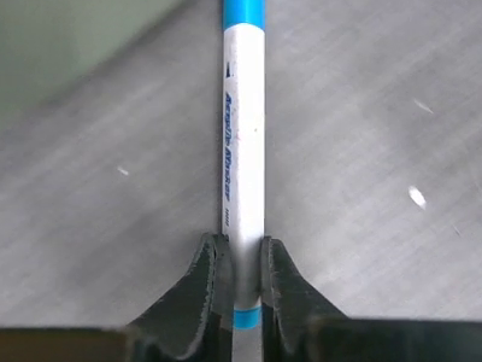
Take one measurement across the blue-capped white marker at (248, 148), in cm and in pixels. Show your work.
True span ≈ 1.2 cm
Opposite edges: (223, 148), (264, 148)
Span in the image = 264 − 223 = 41 px
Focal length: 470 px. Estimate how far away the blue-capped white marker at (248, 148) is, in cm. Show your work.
Distance = focal length × true span / span in the image = 470 × 1.2 / 41 = 13.8 cm
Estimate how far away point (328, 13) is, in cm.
15.3
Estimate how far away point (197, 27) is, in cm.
15.1
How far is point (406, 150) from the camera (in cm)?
15.5
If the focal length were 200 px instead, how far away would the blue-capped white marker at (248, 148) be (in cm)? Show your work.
Distance = focal length × true span / span in the image = 200 × 1.2 / 41 = 5.9 cm
